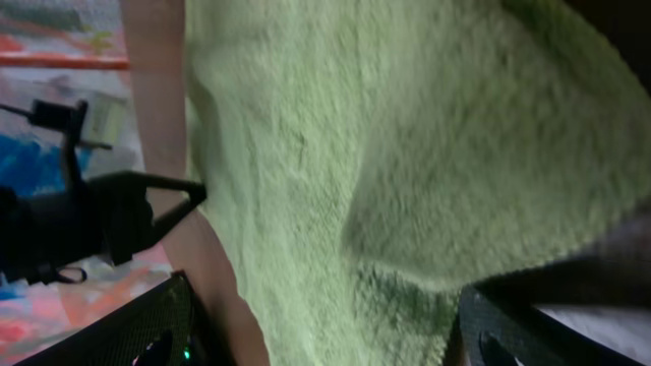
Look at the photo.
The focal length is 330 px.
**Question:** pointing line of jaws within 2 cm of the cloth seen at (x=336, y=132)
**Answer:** No.

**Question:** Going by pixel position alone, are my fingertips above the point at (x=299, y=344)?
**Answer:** Yes.

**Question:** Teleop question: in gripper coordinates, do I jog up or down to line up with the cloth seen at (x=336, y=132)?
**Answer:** Up.

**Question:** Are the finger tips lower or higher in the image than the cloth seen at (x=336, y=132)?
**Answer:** Lower.

